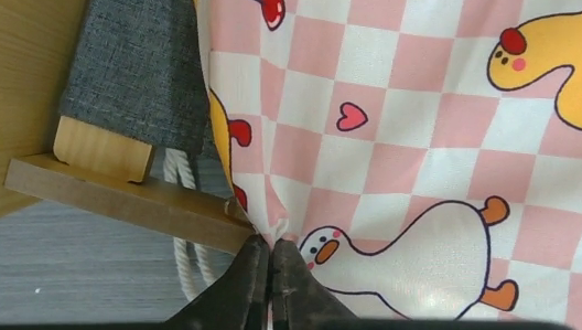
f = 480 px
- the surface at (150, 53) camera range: 6.8 inches
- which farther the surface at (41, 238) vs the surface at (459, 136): the surface at (41, 238)
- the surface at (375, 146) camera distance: 6.6 inches
